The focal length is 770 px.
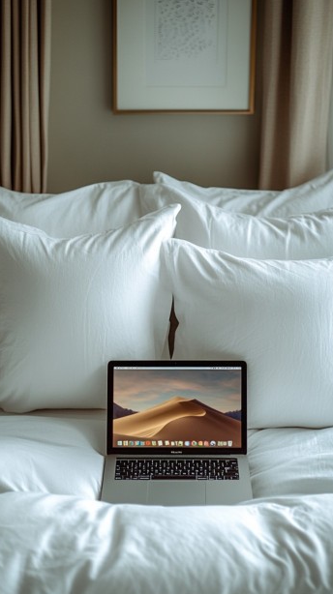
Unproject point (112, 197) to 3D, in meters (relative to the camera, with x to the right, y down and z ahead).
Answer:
(-0.16, -0.30, 2.38)

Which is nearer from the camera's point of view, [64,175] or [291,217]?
[291,217]

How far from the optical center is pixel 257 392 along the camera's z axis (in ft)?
6.29

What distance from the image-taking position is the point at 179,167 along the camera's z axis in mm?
2656

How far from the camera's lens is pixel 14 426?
190 cm

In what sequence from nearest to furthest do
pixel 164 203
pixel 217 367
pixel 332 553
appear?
pixel 332 553, pixel 217 367, pixel 164 203

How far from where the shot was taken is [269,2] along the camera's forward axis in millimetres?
2465

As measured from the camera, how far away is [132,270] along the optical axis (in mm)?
2016

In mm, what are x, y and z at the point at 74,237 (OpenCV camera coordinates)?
(-252, -161, 2121)

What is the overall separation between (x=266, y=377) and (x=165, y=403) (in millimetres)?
260

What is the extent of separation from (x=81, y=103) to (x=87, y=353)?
1030 mm

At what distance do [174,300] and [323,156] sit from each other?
0.81 metres

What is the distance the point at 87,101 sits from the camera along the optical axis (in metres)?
2.62

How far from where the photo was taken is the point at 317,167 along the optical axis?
2.54 metres

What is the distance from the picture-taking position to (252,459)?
6.04 ft

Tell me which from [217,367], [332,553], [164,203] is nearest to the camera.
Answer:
[332,553]

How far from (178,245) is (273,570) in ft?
3.34

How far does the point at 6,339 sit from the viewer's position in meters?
1.98

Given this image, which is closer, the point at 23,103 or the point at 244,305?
the point at 244,305

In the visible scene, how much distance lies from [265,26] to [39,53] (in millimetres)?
721

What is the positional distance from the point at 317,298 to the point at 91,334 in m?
0.57

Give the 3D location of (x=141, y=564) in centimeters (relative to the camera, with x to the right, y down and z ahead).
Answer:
(-4, 43, 123)
